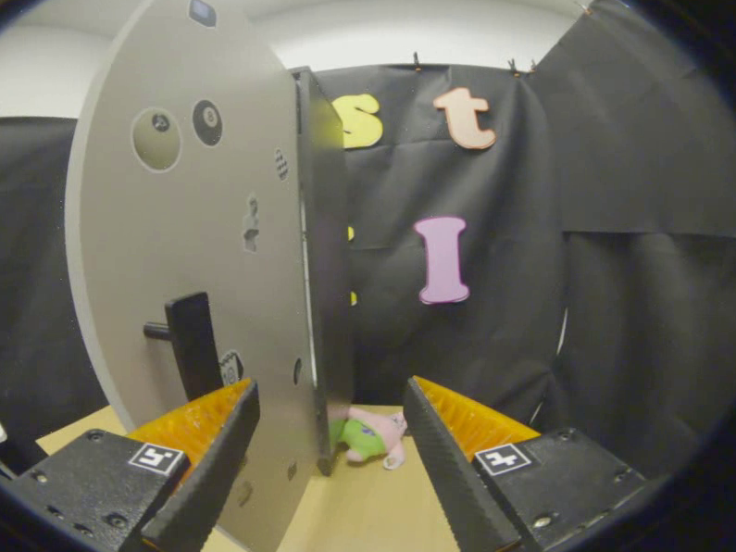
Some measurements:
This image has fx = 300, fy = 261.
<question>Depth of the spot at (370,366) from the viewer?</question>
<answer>The spot at (370,366) sits about 112.4 cm away.</answer>
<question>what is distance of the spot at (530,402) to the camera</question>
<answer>I'd say 106.8 cm.</answer>
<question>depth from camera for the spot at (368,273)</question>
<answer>Looks like 108.1 cm.</answer>
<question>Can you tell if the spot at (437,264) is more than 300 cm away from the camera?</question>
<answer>No</answer>
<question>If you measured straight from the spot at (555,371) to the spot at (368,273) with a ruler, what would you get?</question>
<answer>About 90.2 cm, straight-line.</answer>
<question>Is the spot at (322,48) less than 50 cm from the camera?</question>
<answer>No</answer>
